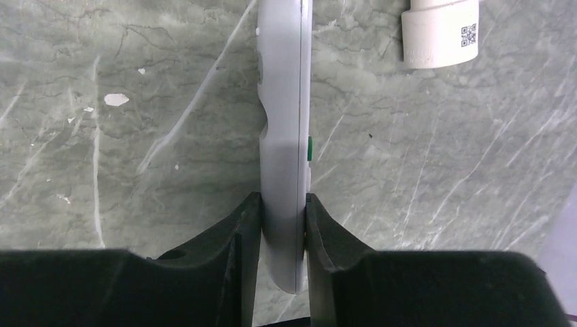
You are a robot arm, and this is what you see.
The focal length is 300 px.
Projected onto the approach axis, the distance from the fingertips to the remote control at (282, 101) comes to 8mm.
